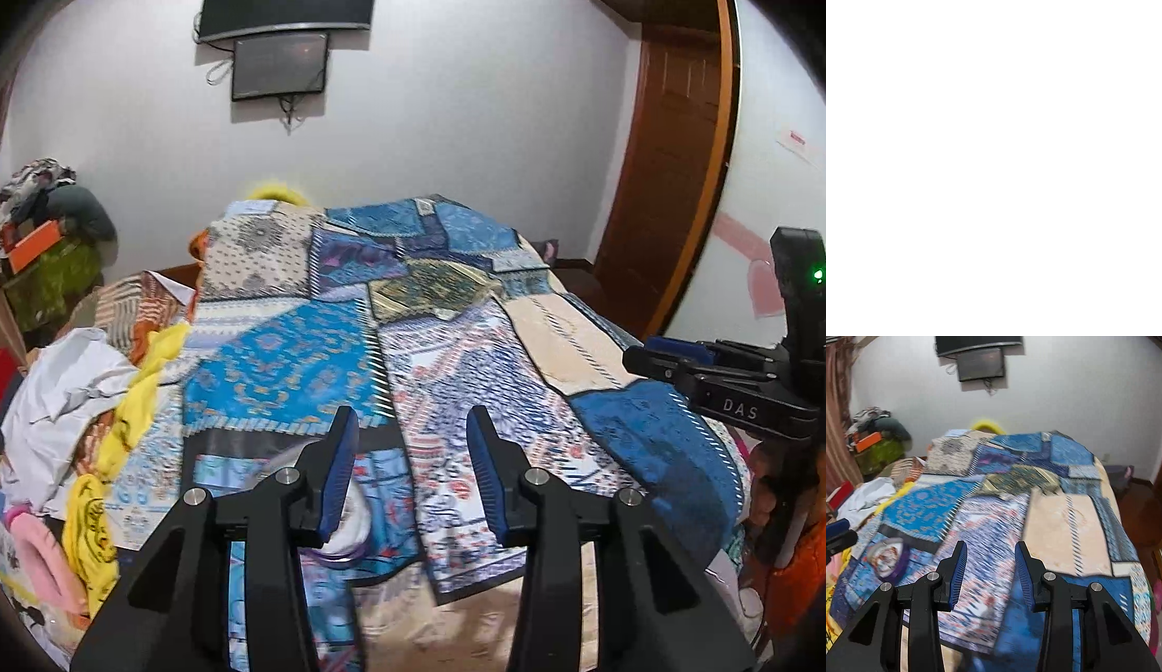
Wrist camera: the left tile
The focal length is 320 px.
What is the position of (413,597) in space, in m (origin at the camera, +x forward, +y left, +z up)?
(0.146, 0.000, -0.156)

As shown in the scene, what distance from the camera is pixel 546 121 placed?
4.572ft

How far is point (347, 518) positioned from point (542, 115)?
1.94 m

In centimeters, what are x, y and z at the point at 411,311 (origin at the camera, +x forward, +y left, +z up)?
(43.7, 0.1, 3.3)

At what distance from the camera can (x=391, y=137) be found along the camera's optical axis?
1266 millimetres

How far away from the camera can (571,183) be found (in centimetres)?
170.1

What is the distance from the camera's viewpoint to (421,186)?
147.1 centimetres

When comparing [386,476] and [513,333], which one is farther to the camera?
[513,333]

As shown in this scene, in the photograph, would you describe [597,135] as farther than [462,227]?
Yes

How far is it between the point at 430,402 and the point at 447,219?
0.63 meters

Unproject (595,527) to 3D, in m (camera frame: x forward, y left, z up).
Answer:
(0.062, -0.047, -0.049)

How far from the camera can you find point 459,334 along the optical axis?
1.257ft

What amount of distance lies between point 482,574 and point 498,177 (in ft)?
5.83

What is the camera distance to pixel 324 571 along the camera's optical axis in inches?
6.97

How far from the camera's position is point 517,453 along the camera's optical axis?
0.292ft

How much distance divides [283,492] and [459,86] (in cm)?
166.4

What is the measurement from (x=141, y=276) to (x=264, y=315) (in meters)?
0.61

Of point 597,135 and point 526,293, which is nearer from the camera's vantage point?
point 526,293

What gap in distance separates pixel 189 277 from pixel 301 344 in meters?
0.68

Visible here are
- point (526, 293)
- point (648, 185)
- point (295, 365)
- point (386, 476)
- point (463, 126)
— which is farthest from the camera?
point (648, 185)

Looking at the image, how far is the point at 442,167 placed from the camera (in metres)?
1.44

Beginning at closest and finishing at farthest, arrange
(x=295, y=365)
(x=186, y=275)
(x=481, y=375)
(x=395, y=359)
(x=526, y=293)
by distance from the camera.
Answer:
1. (x=481, y=375)
2. (x=295, y=365)
3. (x=395, y=359)
4. (x=526, y=293)
5. (x=186, y=275)

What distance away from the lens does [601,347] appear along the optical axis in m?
0.39
